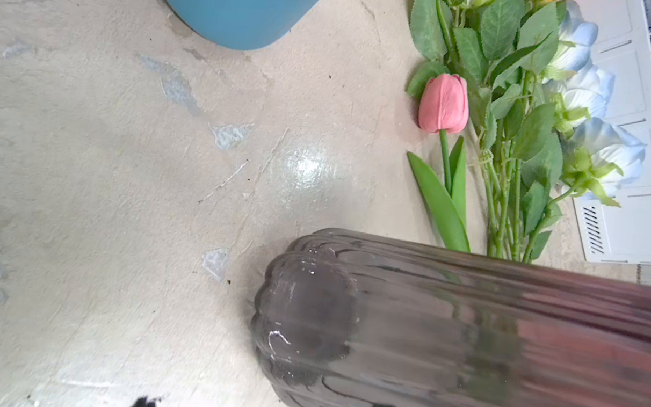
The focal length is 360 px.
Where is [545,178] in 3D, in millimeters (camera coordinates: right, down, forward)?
(223, -23, 420)

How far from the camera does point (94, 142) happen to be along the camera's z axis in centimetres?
15.6

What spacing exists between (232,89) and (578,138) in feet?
1.362

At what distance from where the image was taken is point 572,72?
42.3cm

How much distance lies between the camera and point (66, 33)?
153mm

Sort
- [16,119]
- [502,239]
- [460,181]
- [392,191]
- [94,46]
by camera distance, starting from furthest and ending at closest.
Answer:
1. [502,239]
2. [460,181]
3. [392,191]
4. [94,46]
5. [16,119]

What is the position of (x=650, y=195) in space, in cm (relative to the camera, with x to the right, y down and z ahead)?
(35.8, -0.7, 47.6)

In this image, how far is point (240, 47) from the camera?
20.3 centimetres

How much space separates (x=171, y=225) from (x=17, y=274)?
2.71 inches

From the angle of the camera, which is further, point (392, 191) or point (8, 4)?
point (392, 191)

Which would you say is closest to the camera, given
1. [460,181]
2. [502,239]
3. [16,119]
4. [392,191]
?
[16,119]

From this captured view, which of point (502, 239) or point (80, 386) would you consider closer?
point (80, 386)

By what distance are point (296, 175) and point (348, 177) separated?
0.046 meters

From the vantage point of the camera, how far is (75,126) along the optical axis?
15.2cm

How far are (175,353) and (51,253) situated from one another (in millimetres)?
75

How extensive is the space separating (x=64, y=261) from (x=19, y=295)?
2.1cm

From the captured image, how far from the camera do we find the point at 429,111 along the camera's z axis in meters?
0.306

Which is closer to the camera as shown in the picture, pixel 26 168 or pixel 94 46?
pixel 26 168

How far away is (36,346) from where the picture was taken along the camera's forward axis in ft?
0.441

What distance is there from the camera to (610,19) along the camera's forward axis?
17.60 inches

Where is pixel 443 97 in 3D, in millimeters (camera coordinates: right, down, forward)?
(87, -76, 301)

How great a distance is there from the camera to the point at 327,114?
0.256 m

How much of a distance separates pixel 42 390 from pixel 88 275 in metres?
0.049
